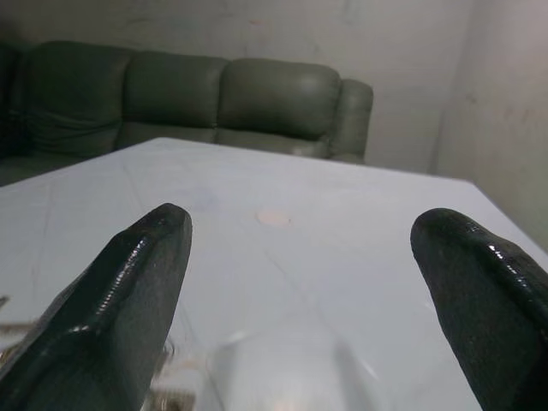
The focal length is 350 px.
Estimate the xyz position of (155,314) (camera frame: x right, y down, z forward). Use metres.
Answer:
(-0.025, 0.023, 0.073)

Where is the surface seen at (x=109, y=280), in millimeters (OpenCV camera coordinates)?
(-29, 14, 62)

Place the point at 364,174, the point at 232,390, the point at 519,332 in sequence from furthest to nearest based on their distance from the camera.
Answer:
the point at 364,174
the point at 232,390
the point at 519,332

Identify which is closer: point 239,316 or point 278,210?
point 239,316

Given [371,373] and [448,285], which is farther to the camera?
[371,373]

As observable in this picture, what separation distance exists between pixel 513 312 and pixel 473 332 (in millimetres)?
14

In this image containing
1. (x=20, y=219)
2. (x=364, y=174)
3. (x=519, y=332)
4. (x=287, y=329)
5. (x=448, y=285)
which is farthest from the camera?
(x=364, y=174)

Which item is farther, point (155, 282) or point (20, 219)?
point (20, 219)

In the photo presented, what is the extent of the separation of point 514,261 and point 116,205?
0.467 metres

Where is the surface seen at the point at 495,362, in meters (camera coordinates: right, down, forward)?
(0.043, 0.031, 0.069)

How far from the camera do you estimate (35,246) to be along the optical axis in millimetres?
349

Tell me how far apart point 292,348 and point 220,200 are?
0.298 metres

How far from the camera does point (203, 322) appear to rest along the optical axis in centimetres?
27.1

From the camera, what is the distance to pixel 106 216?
16.93 inches

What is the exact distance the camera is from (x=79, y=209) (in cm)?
44.0

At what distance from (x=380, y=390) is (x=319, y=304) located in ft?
0.303

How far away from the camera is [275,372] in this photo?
23.4 centimetres

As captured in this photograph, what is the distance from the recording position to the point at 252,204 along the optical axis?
1.703ft

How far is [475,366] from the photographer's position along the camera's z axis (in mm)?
75

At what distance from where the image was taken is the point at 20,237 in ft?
1.182

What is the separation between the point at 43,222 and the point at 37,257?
0.083 m

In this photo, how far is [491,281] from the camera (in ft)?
0.227

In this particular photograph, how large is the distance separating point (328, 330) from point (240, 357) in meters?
0.075
